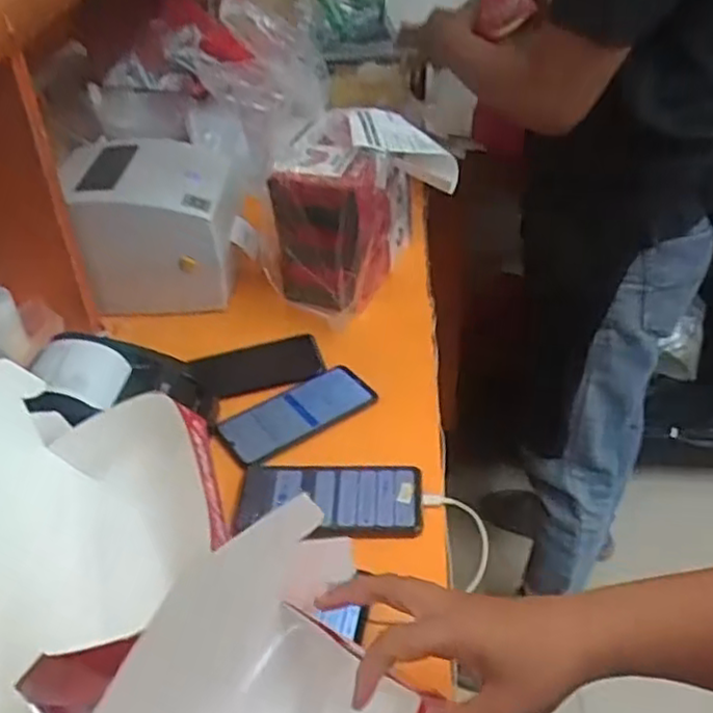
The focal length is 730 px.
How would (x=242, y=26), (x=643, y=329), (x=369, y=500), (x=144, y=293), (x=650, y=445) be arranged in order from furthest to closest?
(x=650, y=445) > (x=643, y=329) > (x=144, y=293) > (x=242, y=26) > (x=369, y=500)

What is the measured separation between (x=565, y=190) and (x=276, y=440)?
1.659 feet

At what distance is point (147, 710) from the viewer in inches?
18.72

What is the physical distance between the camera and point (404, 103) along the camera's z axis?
52.44 inches

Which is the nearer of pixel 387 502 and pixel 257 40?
pixel 387 502

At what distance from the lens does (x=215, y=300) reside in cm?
92.3

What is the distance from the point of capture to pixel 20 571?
49.4 centimetres

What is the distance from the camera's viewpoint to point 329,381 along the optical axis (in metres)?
0.799

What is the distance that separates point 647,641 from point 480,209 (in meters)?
1.007

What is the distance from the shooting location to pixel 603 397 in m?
1.104

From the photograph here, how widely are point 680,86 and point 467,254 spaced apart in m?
0.598

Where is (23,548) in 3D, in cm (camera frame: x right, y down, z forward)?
(-23.2, 13.4, 51.0)

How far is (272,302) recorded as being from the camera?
0.900 metres

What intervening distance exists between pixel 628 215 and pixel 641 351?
21.7cm

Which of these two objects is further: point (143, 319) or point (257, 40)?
point (143, 319)

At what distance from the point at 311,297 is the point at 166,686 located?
1.655ft

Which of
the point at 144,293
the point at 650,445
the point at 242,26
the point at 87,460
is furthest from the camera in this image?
the point at 650,445

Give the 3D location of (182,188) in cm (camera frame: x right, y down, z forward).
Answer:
(-20.1, -19.4, 84.4)

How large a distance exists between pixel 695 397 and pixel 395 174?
3.378ft

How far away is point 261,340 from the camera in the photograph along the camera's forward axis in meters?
0.900

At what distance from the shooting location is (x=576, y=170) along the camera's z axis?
0.903m

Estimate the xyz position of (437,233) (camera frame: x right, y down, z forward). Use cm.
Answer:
(14.8, -22.6, 134.4)

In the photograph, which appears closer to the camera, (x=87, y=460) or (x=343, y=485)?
(x=87, y=460)
